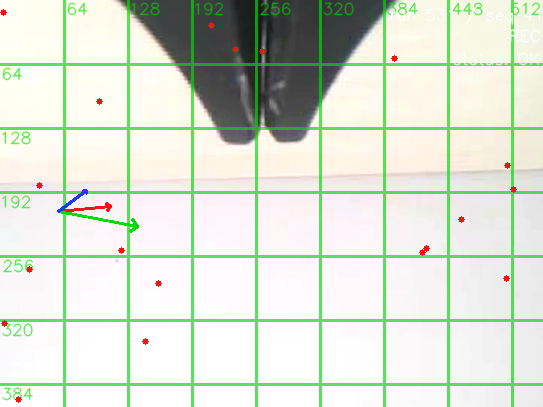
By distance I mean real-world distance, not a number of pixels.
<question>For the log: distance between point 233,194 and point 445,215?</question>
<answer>Close to 0.199 m.</answer>
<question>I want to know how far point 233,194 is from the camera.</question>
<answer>Roughly 0.702 m.</answer>
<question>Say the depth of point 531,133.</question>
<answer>Maybe 0.662 m.</answer>
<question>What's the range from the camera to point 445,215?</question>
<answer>Somewhere near 0.704 m.</answer>
